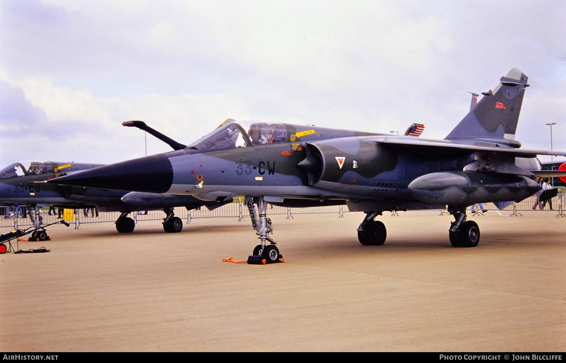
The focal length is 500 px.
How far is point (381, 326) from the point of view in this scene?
4141 millimetres

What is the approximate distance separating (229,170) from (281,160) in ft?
3.49

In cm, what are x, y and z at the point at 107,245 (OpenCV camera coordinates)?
(-453, 165, 1287)

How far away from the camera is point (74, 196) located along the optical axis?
1656 centimetres

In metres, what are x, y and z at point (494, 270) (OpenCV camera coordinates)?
(3.00, 1.27, 7.07)

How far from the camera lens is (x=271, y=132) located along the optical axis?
8.99m

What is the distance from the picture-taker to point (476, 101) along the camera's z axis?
17656 millimetres

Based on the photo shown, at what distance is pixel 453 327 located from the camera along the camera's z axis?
13.3ft

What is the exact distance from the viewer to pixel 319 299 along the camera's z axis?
17.6 feet

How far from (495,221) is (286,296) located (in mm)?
15899

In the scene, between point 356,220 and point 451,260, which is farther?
point 356,220

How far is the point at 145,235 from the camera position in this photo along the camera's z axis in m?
16.5

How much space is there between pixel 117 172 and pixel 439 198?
569 cm

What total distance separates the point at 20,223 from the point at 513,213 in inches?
959

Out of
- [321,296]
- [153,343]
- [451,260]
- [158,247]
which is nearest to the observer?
[153,343]

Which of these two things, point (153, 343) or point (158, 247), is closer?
point (153, 343)

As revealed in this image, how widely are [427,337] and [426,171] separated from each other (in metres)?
7.07

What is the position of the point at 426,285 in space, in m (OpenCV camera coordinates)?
(1.74, 1.26, 6.02)

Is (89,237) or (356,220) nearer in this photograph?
(89,237)

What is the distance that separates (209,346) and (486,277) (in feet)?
13.9

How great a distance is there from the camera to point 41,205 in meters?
16.4

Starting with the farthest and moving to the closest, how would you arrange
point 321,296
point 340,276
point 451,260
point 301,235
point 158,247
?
1. point 301,235
2. point 158,247
3. point 451,260
4. point 340,276
5. point 321,296

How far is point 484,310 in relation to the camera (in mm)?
4633
